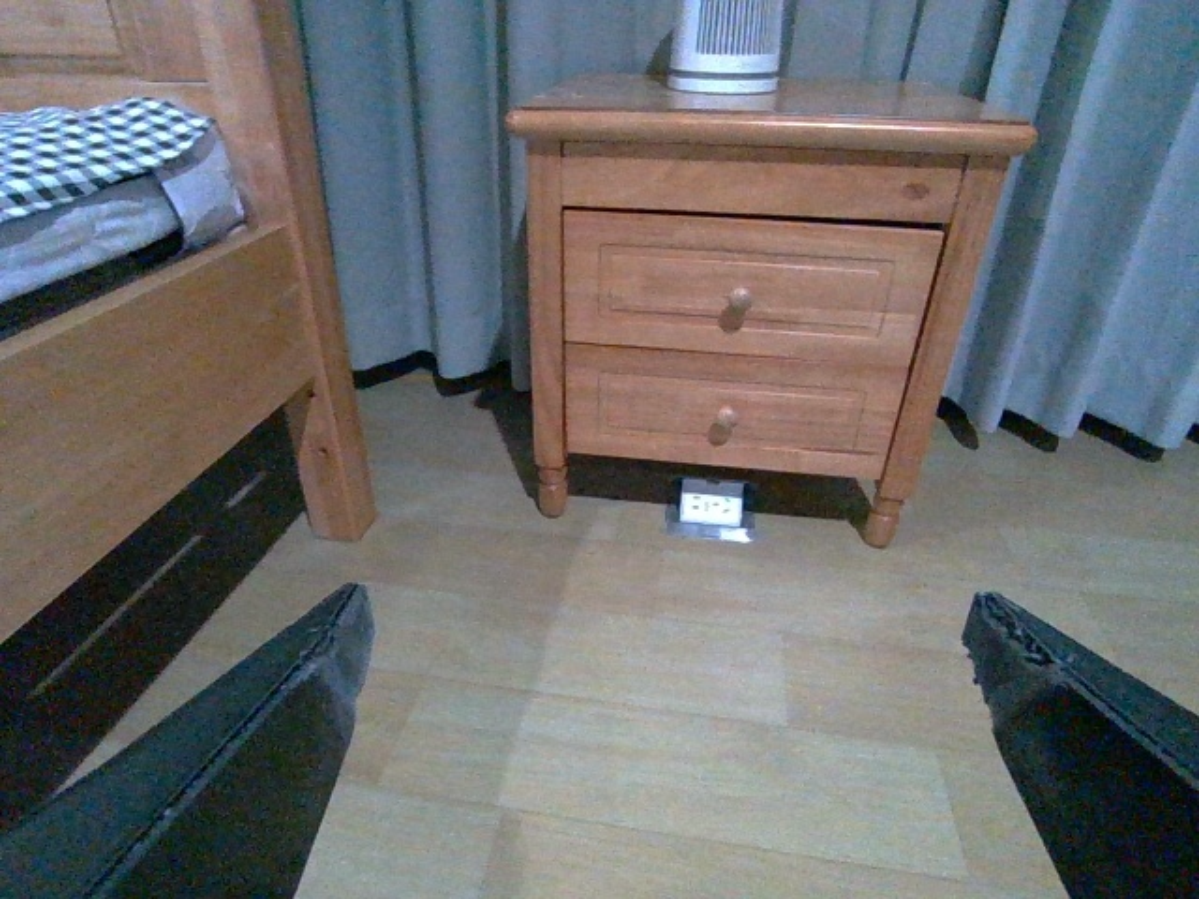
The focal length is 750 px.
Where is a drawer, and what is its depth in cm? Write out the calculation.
Position in the image: (667, 281)
Edges: (564, 276), (925, 298)
Size in the image = sqrt((925 - 564)**2 + (298 - 276)**2) = 362 px
Real size ~ 37.3 cm
Depth = focal length * real size / size in the image = 750 * 37.3 / 362 = 77.3 cm
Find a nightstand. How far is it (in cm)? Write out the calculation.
Position in the image: (752, 263)
Edges: (530, 303), (963, 317)
Size in the image = sqrt((963 - 530)**2 + (317 - 303)**2) = 433 px
Real size ~ 44.4 cm
Depth = focal length * real size / size in the image = 750 * 44.4 / 433 = 76.9 cm
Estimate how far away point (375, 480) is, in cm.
106.5
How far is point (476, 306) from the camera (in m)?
1.15
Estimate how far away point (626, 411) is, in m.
0.89
